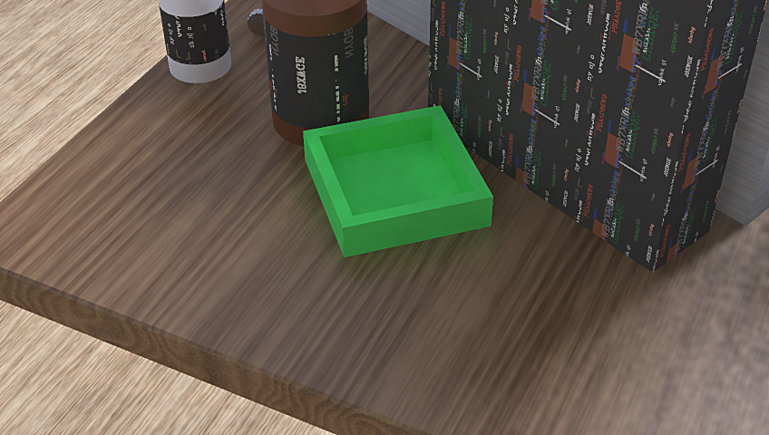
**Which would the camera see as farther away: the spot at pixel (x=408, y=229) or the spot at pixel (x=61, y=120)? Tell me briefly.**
Farther: the spot at pixel (x=61, y=120)

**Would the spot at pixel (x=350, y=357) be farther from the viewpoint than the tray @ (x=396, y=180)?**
no

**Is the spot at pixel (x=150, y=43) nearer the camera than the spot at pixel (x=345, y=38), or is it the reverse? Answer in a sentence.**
The spot at pixel (x=345, y=38) is the nearer one.

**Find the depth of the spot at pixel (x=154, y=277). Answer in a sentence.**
I'd say 62 cm.

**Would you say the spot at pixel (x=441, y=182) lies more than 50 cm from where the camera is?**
yes

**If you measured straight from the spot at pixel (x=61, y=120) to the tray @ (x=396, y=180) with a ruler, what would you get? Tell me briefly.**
Best guess: 173 cm.

